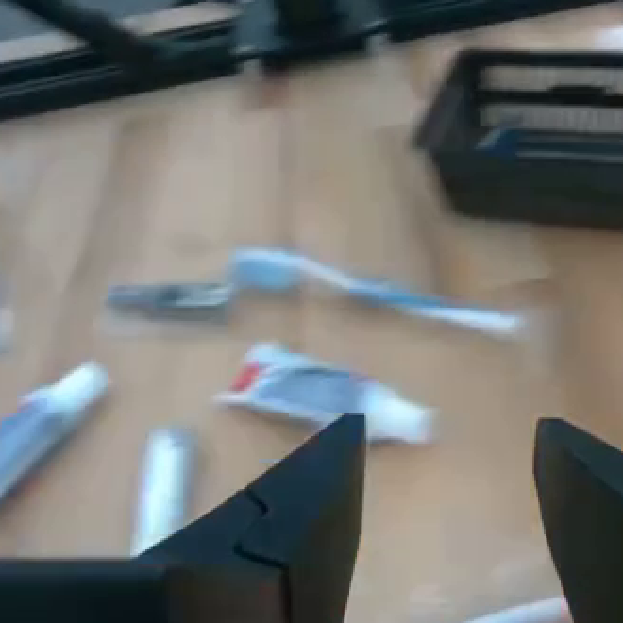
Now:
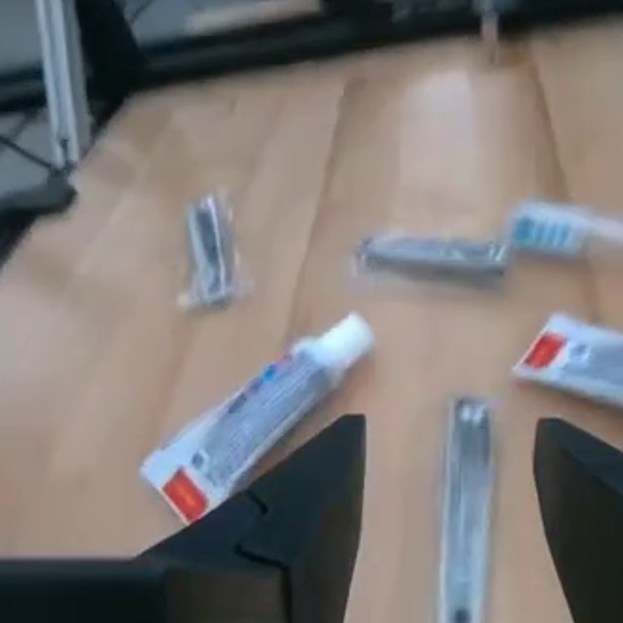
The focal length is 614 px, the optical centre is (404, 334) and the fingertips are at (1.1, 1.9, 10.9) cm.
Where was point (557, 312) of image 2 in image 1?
[264, 342]
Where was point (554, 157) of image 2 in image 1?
[288, 198]
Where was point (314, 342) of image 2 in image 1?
[47, 391]
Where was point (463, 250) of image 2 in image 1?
[193, 292]
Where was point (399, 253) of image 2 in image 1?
[136, 300]
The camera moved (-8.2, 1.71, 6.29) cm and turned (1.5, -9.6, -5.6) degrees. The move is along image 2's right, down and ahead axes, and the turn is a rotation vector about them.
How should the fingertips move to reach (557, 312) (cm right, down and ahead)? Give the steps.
Match in image 1: (264, 342)
Lens distortion: small
Corrected for the turn = (264, 342) rotated by (-1.5, 9.6, 5.6) degrees = (368, 349)
Parallax in x = 368 - 557 = -189 px
Pixels from centre = 368 - 404 = -36 px
Depth = (focal length * move right - pixels from centre * move ahead) / parallax = (614 * (-8.2) - (-36) * 6.29) / (-189) = (-5034.8 - (-226.44)) / (-189) = -4808.36 / (-189) = 25.4 cm
Right of the camera = (x - centre x) * depth / focal length = (557 - 404) * 25.4 / 614 = 6.3 cm
Down from the camera = (y - centre y) * depth / focal length = (312 - 334) * 25.4 / 614 = -0.9 cm
From the fingertips = (right, down, depth) - fingertips = (6.3, -0.9, 25.4) - (1.1, 1.9, 10.9) = (5.2, -2.8, 14.5) cm
Is that point where the fingertips would close? no
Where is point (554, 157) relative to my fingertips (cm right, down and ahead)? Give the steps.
Match in image 1: (288, 198)
Lens distortion: small
Corrected for the turn = (288, 198) rotated by (-1.5, 9.6, 5.6) degrees = (405, 211)
Parallax in x = 405 - 554 = -149 px
Pixels from centre = 405 - 404 = 1 px
Depth = (focal length * move right - pixels from centre * move ahead) / parallax = (614 * (-8.2) - 1 * 6.29) / (-149) = (-5034.8 - 6.29) / (-149) = -5041.09 / (-149) = 33.8 cm
Right of the camera = (x - centre x) * depth / focal length = (554 - 404) * 33.8 / 614 = 8.3 cm
Down from the camera = (y - centre y) * depth / focal length = (157 - 334) * 33.8 / 614 = -9.7 cm
From the fingertips = (right, down, depth) - fingertips = (8.3, -9.7, 33.8) - (1.1, 1.9, 10.9) = (7.2, -11.6, 22.9) cm
Is that point where the fingertips would close? no
